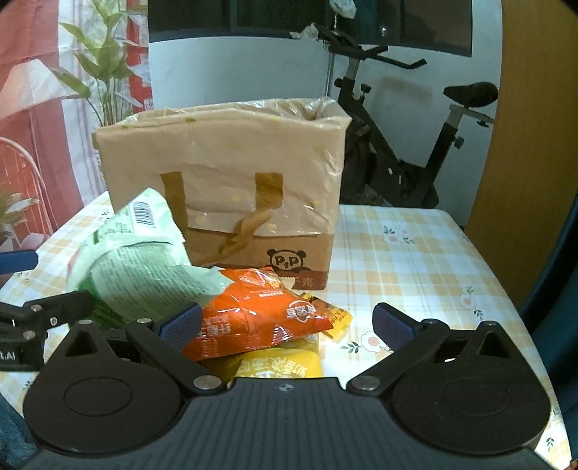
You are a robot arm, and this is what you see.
depth of the box at (x=224, y=180)

0.274 meters.

What's the distance from my viewpoint to the spot at (x=404, y=367)?

0.060 meters.

the spot at (x=345, y=58) vs the spot at (x=172, y=30), which is further away

The spot at (x=345, y=58).

How far is it from the box at (x=224, y=180) over to the spot at (x=172, y=30)?

1.323 meters.

Estimate the camera's range to the spot at (x=439, y=246).

0.429 meters.

